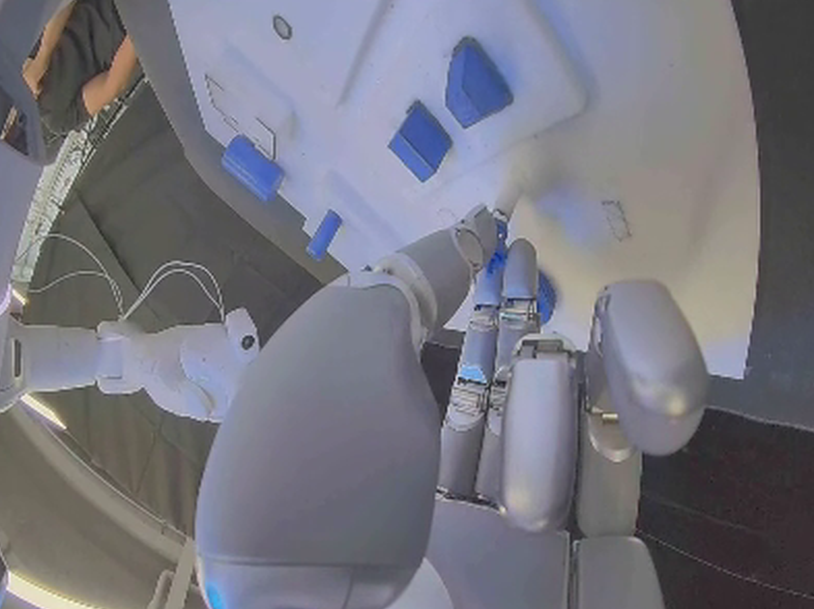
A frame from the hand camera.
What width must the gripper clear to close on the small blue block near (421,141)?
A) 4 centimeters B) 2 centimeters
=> B)
